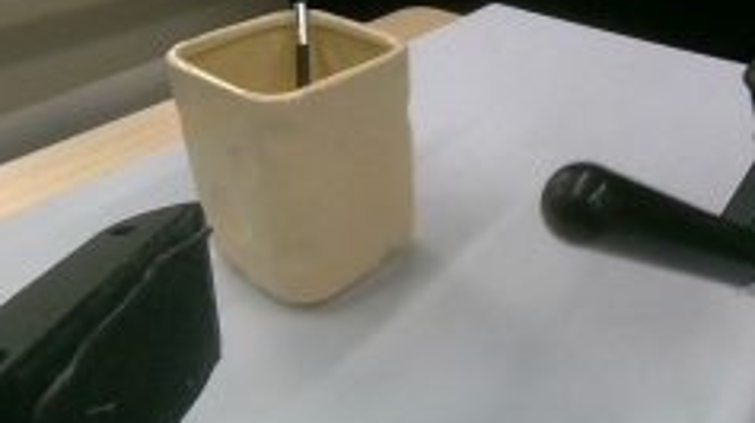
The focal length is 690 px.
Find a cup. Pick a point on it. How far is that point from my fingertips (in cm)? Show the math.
Where the fingertips would meet: at (528, 227), depth ≈ 11.4 cm
Cup: at (294, 166), depth ≈ 26.9 cm
Ahead = object depth - fingertip depth = 26.9 - 11.4 = 15.5 cm
Right of the fingertips ≈ -7.7 cm
Down from the fingertips ≈ -1.3 cm
Total distance = √(ahead² + right² + down²) = √(15.5² + (-7.7)² + (-1.3)²) = 17.4 cm
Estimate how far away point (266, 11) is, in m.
1.859
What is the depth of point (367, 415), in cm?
26.6
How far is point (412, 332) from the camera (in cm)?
30.4
